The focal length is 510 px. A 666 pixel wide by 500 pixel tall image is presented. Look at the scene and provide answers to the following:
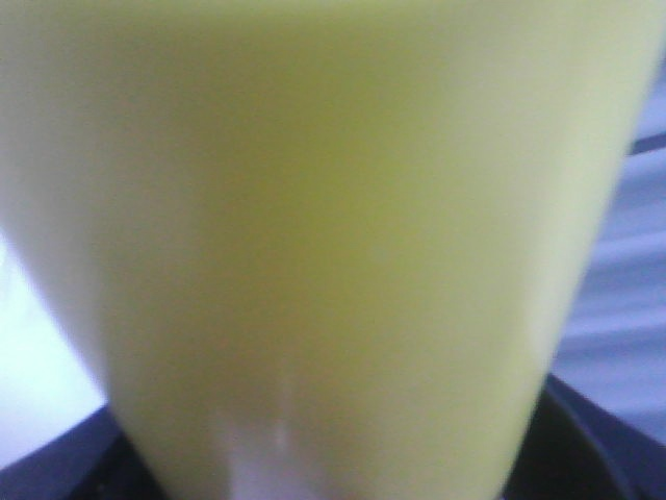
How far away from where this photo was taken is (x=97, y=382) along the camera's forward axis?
69 millimetres

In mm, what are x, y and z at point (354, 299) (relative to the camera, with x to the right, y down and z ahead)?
(3, 7, 59)

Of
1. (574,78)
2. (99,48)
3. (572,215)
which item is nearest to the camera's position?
(99,48)

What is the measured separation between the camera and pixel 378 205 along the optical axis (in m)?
0.057

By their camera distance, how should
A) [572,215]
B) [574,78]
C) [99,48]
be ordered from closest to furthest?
[99,48], [574,78], [572,215]

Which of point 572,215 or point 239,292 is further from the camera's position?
point 572,215

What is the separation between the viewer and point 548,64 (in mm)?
69

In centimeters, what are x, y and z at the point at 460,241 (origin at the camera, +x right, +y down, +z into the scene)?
(1.6, 0.0, 6.4)

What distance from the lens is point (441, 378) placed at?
6.5cm

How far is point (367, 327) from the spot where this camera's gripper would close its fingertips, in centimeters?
6.0

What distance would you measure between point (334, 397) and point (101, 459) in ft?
0.094

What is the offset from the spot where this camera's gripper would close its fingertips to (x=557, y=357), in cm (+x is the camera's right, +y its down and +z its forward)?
(38.9, 17.4, 77.3)

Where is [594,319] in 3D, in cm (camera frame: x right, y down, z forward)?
(42.5, 13.0, 82.9)

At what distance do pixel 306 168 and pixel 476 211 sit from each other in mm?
23

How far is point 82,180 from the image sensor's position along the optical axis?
0.061 metres

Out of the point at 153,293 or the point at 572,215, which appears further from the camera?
the point at 572,215

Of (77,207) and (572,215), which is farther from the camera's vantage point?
(572,215)

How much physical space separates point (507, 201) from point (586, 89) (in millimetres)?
22

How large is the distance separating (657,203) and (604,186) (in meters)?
0.718

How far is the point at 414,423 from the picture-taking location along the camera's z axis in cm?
6.5

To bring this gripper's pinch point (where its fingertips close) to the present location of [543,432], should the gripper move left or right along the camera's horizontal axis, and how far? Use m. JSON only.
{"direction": "right", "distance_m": 0.026}

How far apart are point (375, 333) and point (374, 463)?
0.058 ft

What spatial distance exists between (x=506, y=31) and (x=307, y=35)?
0.025 metres

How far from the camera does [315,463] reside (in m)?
0.064

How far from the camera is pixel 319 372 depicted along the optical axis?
0.202 ft

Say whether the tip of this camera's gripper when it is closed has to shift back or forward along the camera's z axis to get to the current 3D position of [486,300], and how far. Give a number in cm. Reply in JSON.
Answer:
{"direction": "back", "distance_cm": 4.2}

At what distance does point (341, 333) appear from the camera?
6.0 cm
